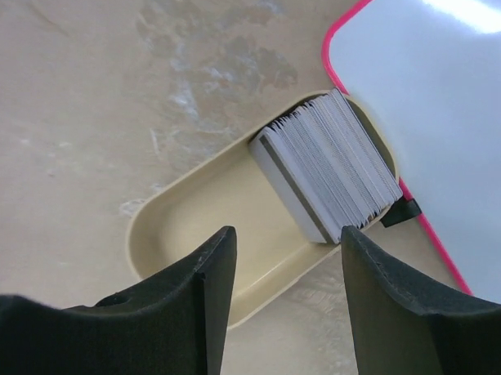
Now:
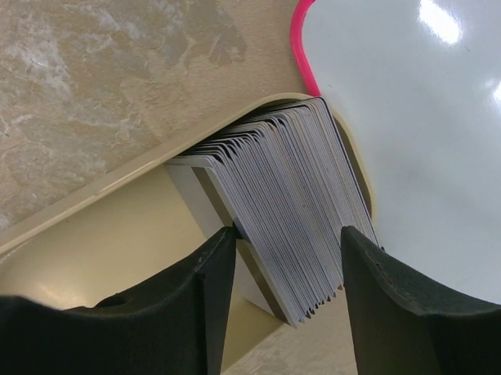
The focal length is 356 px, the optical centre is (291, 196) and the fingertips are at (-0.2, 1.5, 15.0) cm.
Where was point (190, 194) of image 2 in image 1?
[262, 160]
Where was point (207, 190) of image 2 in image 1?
[270, 154]
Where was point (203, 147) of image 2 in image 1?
[268, 127]
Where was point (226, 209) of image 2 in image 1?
[284, 165]
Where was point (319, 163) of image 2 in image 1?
[340, 128]
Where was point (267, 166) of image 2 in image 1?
[305, 132]
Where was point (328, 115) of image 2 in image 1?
[342, 97]
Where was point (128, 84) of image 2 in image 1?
[228, 107]
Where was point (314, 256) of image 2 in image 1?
[345, 191]
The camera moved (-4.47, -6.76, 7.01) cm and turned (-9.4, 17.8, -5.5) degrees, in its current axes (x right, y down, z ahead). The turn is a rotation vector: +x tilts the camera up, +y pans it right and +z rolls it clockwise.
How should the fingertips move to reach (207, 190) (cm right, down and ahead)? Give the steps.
In image 1: (270, 154)
Lens distortion: small
Without the rotation = (270, 154) rotated by (9.4, -17.8, 5.5) degrees = (158, 80)
Shift in y = 80 - 190 = -110 px
Pixels from centre = 80 - 196 = -116 px
Depth = (focal length * move down - pixels from centre * move ahead) / shift = (356 * (-6.76) - (-116) * 7.01) / (-110) = (-2406.56 - (-813.16)) / (-110) = -1593.4 / (-110) = 14.5 cm
Right of the camera = (x - centre x) * depth / focal length = (207 - 291) * 14.5 / 356 = -3.4 cm
Down from the camera = (y - centre y) * depth / focal length = (190 - 196) * 14.5 / 356 = -0.2 cm
From the fingertips = (right, down, depth) - fingertips = (-3.4, -0.2, 14.5) - (-0.2, 1.5, 15.0) = (-3.2, -1.7, -0.5) cm
Between the fingers? maybe
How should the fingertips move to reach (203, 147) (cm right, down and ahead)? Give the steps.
In image 1: (268, 127)
Lens distortion: small
Without the rotation = (268, 127) rotated by (9.4, -17.8, 5.5) degrees = (157, 48)
Shift in y = 48 - 147 = -99 px
Pixels from centre = 48 - 196 = -148 px
Depth = (focal length * move down - pixels from centre * move ahead) / shift = (356 * (-6.76) - (-148) * 7.01) / (-99) = (-2406.56 - (-1037.48)) / (-99) = -1369.08 / (-99) = 13.8 cm
Right of the camera = (x - centre x) * depth / focal length = (203 - 291) * 13.8 / 356 = -3.4 cm
Down from the camera = (y - centre y) * depth / focal length = (147 - 196) * 13.8 / 356 = -1.9 cm
From the fingertips = (right, down, depth) - fingertips = (-3.4, -1.9, 13.8) - (-0.2, 1.5, 15.0) = (-3.2, -3.4, -1.2) cm
Between the fingers? no
